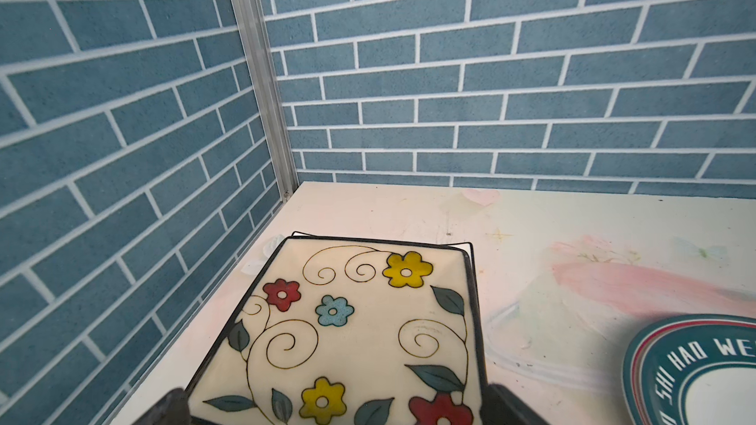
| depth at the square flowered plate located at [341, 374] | 0.232 m. |
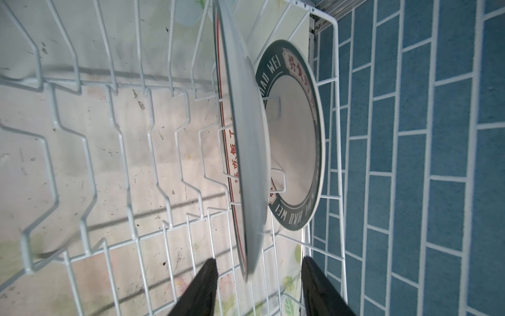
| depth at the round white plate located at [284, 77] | 0.180 m. |
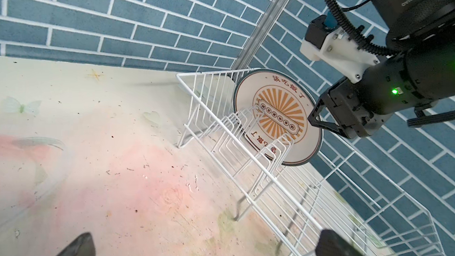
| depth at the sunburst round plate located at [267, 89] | 0.458 m. |
